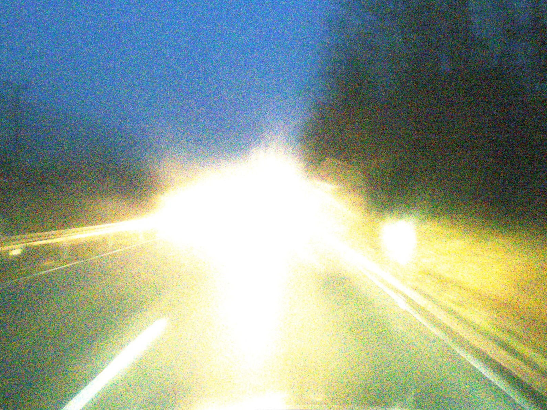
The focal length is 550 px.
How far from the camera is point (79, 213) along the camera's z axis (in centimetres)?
4978

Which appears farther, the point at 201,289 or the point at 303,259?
the point at 303,259

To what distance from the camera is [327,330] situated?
6684mm

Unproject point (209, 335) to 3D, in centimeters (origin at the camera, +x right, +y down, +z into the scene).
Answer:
(-76, 147, 655)

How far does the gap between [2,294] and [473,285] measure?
307 inches

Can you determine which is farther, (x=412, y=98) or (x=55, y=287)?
(x=412, y=98)

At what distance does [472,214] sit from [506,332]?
31.0 feet

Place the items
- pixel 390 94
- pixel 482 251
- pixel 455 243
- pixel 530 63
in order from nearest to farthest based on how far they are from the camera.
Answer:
1. pixel 482 251
2. pixel 455 243
3. pixel 530 63
4. pixel 390 94

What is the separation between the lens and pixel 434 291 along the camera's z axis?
8.78m

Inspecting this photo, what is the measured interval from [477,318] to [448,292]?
163 cm

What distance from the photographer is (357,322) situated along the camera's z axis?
7.18 metres

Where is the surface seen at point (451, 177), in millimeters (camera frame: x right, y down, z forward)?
(6141, -905, 18814)

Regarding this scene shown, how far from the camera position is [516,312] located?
6.87 meters

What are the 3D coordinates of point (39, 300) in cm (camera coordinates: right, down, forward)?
(-363, 140, 872)

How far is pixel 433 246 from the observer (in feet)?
42.6

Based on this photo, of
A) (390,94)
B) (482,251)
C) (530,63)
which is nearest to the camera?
(482,251)

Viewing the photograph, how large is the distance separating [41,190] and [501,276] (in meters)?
42.7

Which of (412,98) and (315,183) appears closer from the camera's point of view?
(412,98)

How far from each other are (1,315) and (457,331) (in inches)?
234

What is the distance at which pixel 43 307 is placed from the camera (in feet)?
26.4

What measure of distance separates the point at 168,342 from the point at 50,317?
1.99 meters

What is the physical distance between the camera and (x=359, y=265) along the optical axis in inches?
530

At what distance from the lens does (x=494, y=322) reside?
6484 millimetres
